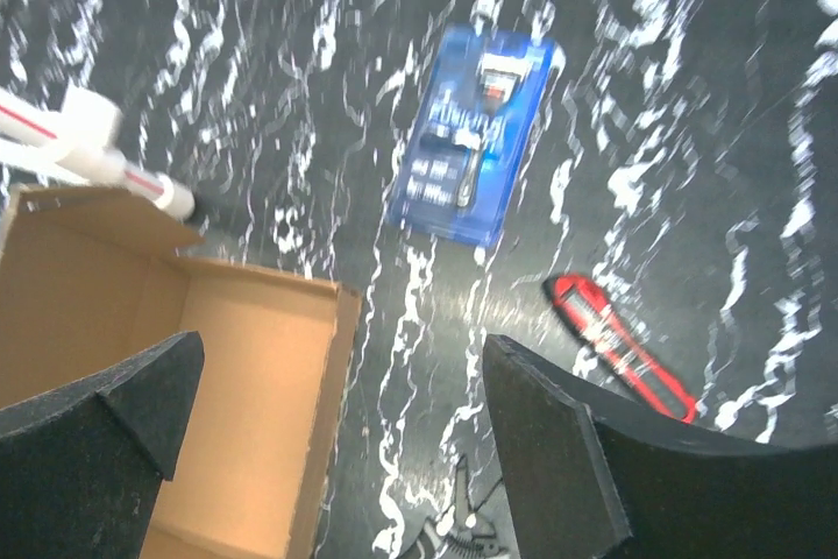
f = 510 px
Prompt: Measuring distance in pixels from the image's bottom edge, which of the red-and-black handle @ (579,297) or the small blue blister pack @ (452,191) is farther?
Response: The small blue blister pack

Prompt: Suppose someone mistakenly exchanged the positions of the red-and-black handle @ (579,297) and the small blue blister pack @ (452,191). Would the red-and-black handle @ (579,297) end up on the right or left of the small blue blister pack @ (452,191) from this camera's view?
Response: Left

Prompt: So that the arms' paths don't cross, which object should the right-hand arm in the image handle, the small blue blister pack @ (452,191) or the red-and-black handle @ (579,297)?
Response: The red-and-black handle

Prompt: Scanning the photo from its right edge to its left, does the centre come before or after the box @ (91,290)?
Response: Before

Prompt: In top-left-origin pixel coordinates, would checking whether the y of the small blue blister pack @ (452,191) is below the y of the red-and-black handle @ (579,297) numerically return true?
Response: Yes

